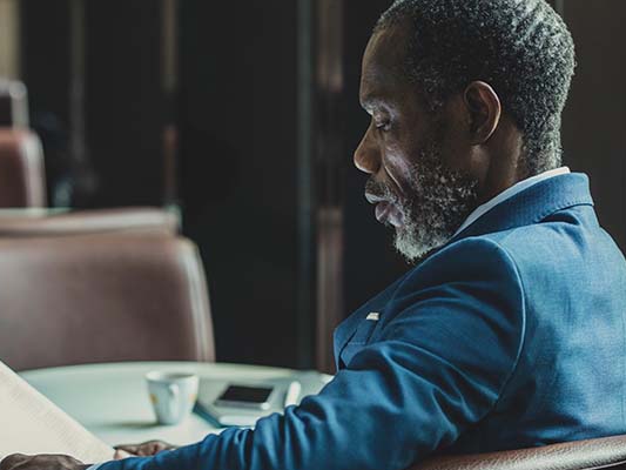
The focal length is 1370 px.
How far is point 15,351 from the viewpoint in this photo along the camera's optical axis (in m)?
2.51

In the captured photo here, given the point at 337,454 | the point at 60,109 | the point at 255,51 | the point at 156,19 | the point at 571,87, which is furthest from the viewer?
the point at 60,109

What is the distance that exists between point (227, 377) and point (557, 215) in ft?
3.03

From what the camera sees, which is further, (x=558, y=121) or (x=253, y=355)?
(x=253, y=355)

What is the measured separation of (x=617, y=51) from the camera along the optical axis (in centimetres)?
179

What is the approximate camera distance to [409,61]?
139 cm

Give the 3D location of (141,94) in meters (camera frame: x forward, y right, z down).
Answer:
(6.03, -0.75, -0.62)

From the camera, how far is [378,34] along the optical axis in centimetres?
144

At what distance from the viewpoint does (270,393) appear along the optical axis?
6.47ft

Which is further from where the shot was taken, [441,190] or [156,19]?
[156,19]

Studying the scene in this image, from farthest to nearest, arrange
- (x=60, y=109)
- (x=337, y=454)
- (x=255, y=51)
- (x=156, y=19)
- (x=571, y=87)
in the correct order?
(x=60, y=109) > (x=156, y=19) > (x=255, y=51) > (x=571, y=87) > (x=337, y=454)

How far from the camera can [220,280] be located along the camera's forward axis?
4275 millimetres

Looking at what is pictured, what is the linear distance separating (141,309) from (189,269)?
0.12 m

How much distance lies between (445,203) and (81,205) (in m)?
5.23

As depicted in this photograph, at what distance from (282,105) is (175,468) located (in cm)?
277

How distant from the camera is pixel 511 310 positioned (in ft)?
4.15

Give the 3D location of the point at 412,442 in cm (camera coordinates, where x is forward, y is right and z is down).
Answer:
(123, 9, 18)

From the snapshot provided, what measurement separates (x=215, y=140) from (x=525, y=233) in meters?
2.91

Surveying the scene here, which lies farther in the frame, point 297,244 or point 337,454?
point 297,244

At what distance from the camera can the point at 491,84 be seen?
137 cm

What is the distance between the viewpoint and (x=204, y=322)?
8.69 feet

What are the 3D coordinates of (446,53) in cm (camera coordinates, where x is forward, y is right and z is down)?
(138, 13, -18)

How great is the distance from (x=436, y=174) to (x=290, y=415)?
1.06ft
